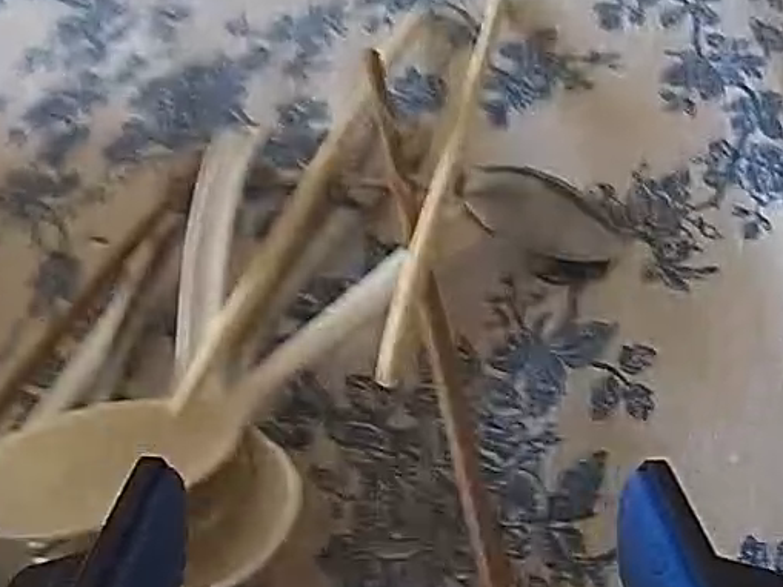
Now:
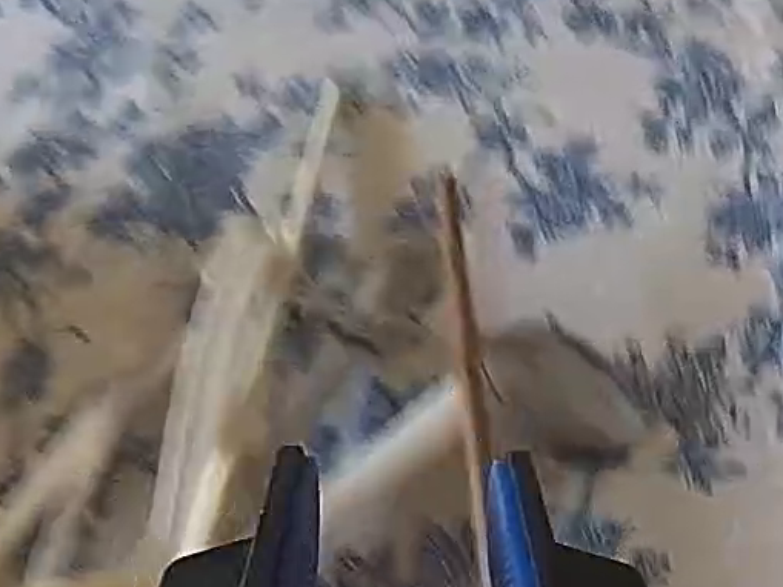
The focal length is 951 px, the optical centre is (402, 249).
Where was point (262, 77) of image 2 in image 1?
[249, 19]
